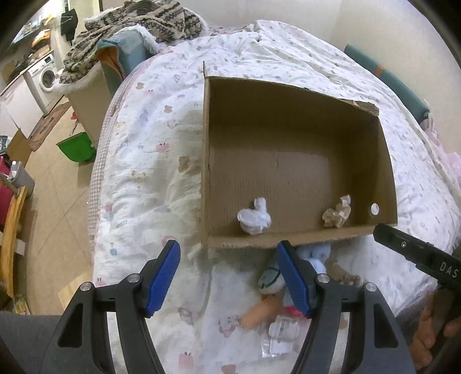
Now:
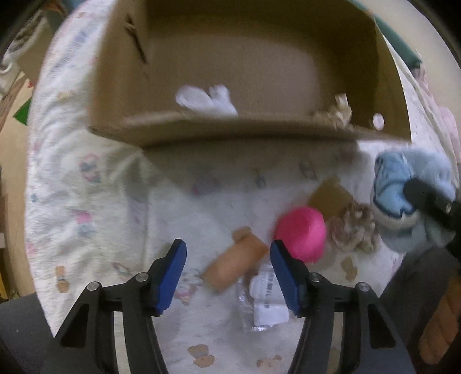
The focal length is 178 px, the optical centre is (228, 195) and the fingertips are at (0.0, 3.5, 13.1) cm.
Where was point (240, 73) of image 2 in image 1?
[274, 184]
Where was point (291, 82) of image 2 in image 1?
[309, 188]
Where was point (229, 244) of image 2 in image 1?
[258, 301]
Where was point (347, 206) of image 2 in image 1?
[341, 278]
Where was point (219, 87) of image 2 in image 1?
[260, 200]
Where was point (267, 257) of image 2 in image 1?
[281, 311]
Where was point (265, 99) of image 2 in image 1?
[290, 205]
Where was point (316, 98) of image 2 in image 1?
[327, 196]
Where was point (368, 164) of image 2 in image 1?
[365, 243]
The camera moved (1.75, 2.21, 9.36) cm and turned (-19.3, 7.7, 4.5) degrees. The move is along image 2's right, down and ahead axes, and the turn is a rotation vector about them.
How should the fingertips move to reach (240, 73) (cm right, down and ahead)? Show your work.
Match in image 1: (274, 184)
Lens distortion: too large to triangulate
Depth by eye ≈ 15.3 cm
Right of the camera ≈ 1.2 cm
Down from the camera ≈ -12.7 cm
From the fingertips = (right, down, depth) - fingertips = (1.2, -12.7, 15.3) - (0.0, 3.5, 13.1) = (1.2, -16.2, 2.2) cm
Between the fingers? no
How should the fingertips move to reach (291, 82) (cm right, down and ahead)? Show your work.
Match in image 1: (309, 188)
Lens distortion: too large to triangulate
Depth by eye ≈ 16.7 cm
Right of the camera ≈ 7.4 cm
Down from the camera ≈ -13.2 cm
From the fingertips = (right, down, depth) - fingertips = (7.4, -13.2, 16.7) - (0.0, 3.5, 13.1) = (7.4, -16.7, 3.6) cm
Between the fingers? no
